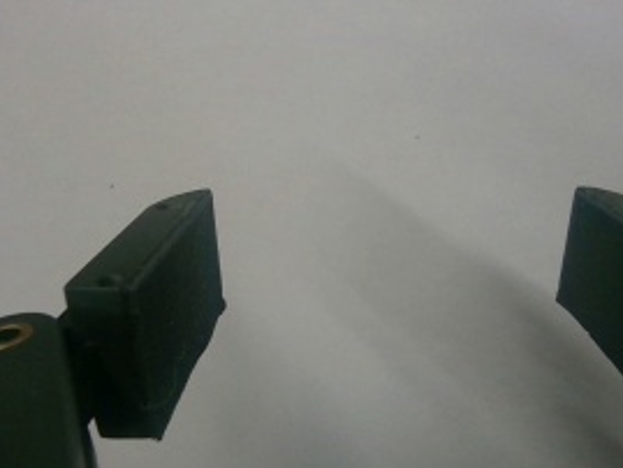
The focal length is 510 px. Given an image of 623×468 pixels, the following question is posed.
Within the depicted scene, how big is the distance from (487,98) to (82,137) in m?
0.156

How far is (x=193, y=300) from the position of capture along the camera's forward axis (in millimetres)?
90

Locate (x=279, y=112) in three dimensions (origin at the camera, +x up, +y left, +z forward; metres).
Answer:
(0.042, 0.011, 0.177)

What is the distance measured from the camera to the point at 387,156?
15.3 centimetres

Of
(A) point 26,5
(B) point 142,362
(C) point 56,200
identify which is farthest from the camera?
(A) point 26,5

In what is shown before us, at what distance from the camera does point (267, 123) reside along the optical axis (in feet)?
0.578

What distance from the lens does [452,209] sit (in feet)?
0.451

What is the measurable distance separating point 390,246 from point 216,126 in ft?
0.273

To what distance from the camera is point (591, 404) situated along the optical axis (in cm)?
10.5

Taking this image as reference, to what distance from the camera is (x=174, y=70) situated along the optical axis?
0.207 metres

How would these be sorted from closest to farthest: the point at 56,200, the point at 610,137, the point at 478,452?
the point at 478,452, the point at 610,137, the point at 56,200

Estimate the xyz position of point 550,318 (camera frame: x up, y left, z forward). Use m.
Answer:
(-0.020, -0.057, 0.116)

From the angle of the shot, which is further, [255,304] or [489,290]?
[255,304]

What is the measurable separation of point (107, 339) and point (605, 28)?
0.158m

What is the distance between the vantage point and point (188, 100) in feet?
0.642

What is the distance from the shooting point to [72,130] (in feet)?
0.698

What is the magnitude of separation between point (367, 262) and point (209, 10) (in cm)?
14.1

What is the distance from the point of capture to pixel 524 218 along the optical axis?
0.423ft

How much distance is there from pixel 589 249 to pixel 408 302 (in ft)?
0.170

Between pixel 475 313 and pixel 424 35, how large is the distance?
0.324ft

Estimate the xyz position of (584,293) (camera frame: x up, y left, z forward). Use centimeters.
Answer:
(-1.1, -5.1, 8.9)

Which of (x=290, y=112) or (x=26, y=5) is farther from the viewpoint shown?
(x=26, y=5)

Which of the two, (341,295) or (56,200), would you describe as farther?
(56,200)
